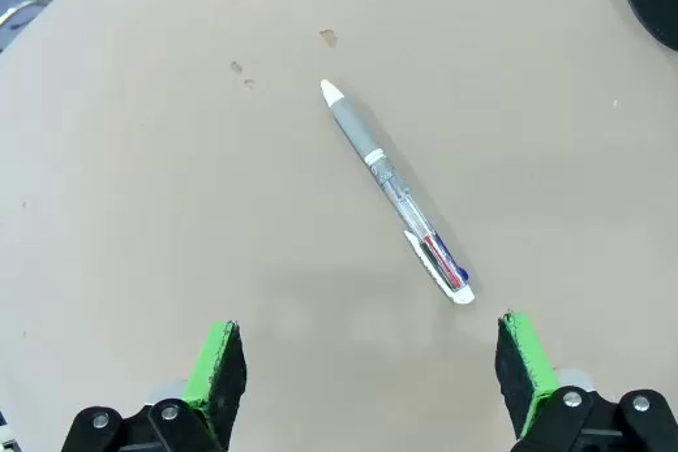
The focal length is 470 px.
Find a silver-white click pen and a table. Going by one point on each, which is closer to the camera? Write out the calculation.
Silver-white click pen: at (397, 193), depth ≈ 24.0 cm
Table: at (134, 209), depth ≈ 26.7 cm
Depths: 24.0 < 26.7
Answer: silver-white click pen
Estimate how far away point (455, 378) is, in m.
0.231
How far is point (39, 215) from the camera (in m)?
0.277
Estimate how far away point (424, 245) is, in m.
0.235
